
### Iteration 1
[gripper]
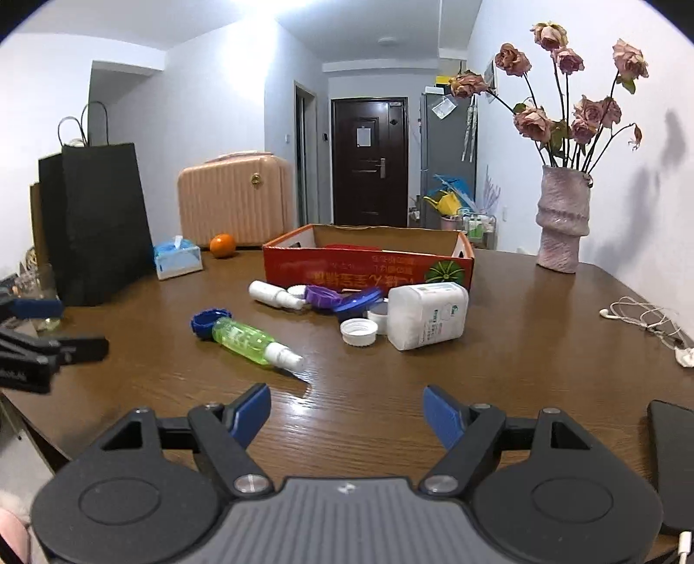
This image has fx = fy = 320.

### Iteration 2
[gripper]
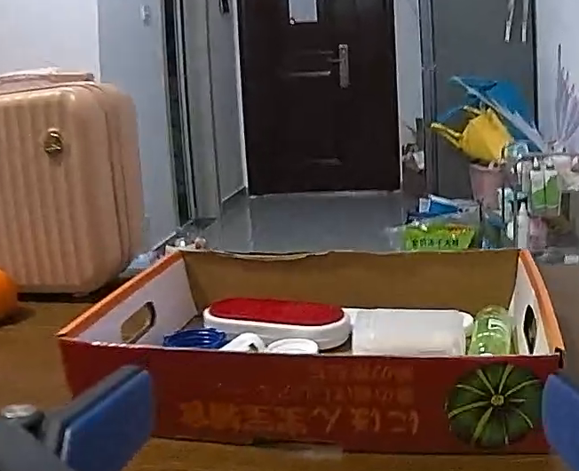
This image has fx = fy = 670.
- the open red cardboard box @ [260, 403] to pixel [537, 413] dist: 17.0 centimetres
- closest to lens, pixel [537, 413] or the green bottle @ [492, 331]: Pixel [537, 413]
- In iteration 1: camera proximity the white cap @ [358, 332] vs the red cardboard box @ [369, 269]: The white cap
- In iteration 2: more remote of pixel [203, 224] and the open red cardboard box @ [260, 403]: Pixel [203, 224]
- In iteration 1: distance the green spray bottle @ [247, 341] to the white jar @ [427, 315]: 18.8 centimetres
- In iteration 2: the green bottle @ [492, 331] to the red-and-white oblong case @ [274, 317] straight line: 18.4 centimetres
